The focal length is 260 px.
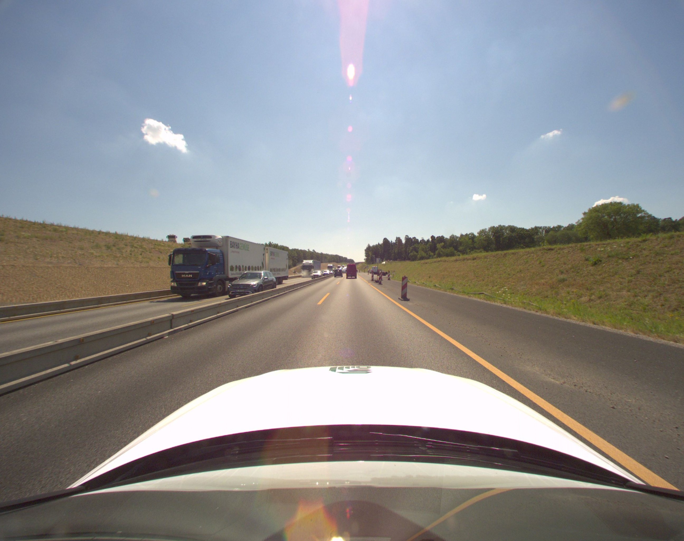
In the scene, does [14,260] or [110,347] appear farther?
[14,260]

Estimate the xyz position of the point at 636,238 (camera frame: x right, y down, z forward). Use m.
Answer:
(14.71, -1.53, 12.99)

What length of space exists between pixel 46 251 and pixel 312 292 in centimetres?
4933

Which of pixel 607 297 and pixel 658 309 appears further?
pixel 607 297

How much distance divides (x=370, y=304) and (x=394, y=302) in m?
1.27

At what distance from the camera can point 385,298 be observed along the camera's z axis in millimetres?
14315

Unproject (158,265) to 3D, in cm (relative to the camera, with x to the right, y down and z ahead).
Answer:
(-3949, -67, 5368)

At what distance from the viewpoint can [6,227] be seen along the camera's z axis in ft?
130

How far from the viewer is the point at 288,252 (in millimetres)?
33736

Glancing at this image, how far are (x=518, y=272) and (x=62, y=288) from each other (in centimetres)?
4829

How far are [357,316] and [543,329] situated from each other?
5.05 metres

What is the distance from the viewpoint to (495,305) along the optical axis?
10926 millimetres

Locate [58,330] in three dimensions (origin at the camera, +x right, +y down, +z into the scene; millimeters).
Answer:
(-8042, 1696, 7137)

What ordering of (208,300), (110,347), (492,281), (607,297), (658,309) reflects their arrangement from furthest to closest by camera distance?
(492,281)
(208,300)
(607,297)
(658,309)
(110,347)

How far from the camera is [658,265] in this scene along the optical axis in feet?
33.2

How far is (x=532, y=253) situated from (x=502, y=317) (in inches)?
551

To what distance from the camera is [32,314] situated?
934cm

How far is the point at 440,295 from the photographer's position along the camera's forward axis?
15562 millimetres

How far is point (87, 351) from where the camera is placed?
4.41m

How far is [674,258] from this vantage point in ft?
32.2

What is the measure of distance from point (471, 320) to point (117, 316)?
40.3 feet

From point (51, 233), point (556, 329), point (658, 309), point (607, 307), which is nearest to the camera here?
point (556, 329)

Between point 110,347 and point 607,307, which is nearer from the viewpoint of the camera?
point 110,347
